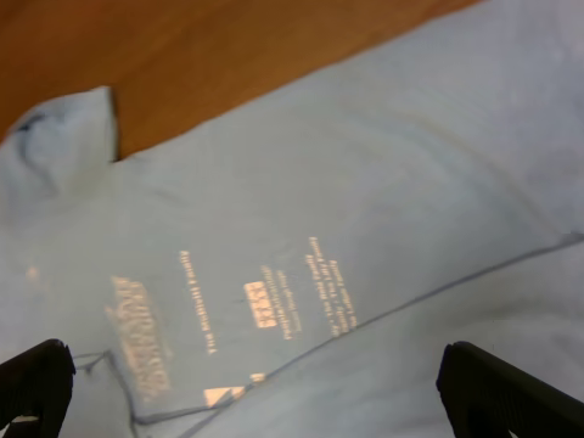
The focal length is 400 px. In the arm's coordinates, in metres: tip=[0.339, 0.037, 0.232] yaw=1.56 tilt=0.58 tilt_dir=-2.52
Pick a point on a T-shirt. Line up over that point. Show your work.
T-shirt: at (257, 267)
Going straight down, the gripper lands at: (362, 269)
Error right in the image ~ -0.090 m
Error up in the image ~ -0.002 m
Image right, in the arm's axes = (cos(yaw), sin(yaw)) = (cos(1.56), sin(1.56)) = (0.011, 1.000)
Image up, in the arm's axes = (-sin(yaw), cos(yaw)) = (-1.000, 0.011)
Move = error right * image right + error up * image up = -0.090 * (0.011, 1.000) + (-0.002) * (-1.000, 0.011) = (0.001, -0.090) m
New position = tip + move = (0.339, 0.037) + (0.001, -0.090) = (0.340, -0.053) m
Length of the move = sqrt(0.001**2 + (-0.090)**2) = 0.090 m
Lined up before moving (within 0.02 m)? 0.090 >= 0.02, so no
